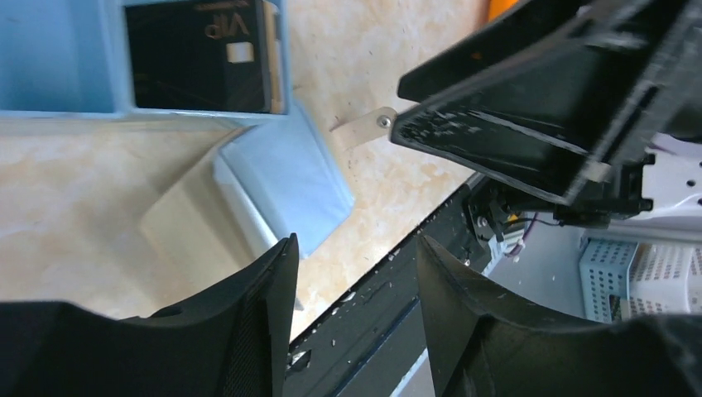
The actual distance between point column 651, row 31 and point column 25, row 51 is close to 248 millimeters.
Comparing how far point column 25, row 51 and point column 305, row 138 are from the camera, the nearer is point column 25, row 51.
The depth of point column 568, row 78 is 129 millimeters.
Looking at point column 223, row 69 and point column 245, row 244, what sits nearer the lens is point column 223, row 69.
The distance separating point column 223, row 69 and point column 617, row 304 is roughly 808 millimeters.
